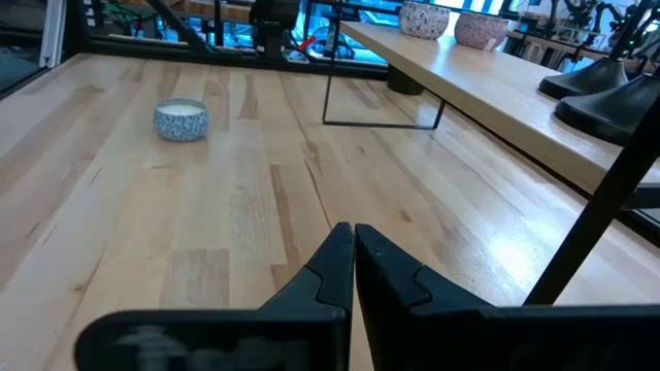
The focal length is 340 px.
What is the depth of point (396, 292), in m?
0.065
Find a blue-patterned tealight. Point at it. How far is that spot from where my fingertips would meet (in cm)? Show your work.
Where the fingertips would meet: at (360, 242), depth ≈ 10.9 cm
Blue-patterned tealight: at (179, 112), depth ≈ 38.8 cm
Ahead = object depth - fingertip depth = 38.8 - 10.9 = 27.9 cm
Right of the fingertips ≈ -18.2 cm
Down from the fingertips ≈ -10.2 cm
Total distance = √(ahead² + right² + down²) = √(27.9² + (-18.2)² + (-10.2)²) = 34.8 cm
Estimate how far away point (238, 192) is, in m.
0.328
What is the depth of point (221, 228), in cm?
28.0
